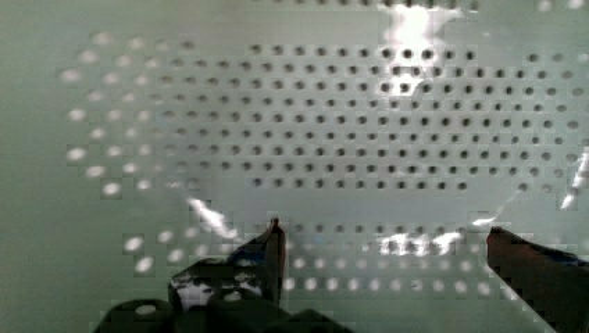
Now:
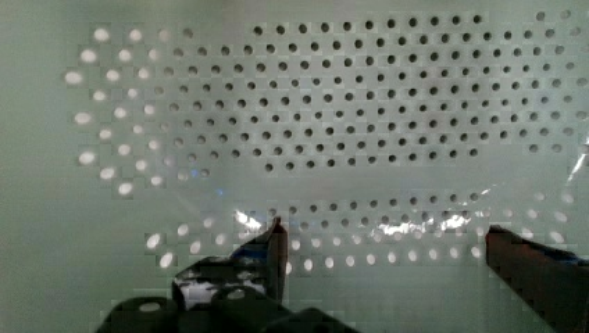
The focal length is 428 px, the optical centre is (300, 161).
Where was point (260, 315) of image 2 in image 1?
on the gripper
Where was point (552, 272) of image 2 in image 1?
on the gripper
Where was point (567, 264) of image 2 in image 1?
on the gripper
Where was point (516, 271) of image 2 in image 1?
on the gripper
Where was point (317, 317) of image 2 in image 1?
on the gripper
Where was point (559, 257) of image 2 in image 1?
on the gripper
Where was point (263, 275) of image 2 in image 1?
on the gripper
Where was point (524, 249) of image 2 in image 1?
on the gripper
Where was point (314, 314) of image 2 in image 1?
on the gripper
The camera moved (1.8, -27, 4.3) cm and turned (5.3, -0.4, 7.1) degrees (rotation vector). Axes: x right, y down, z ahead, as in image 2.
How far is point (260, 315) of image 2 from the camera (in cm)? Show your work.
Match in image 1: it moves with the camera, so can't triangulate
Depth by eye: about 9.5 cm
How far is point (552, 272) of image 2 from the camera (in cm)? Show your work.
Match in image 1: it moves with the camera, so can't triangulate
Depth by eye: about 13.0 cm
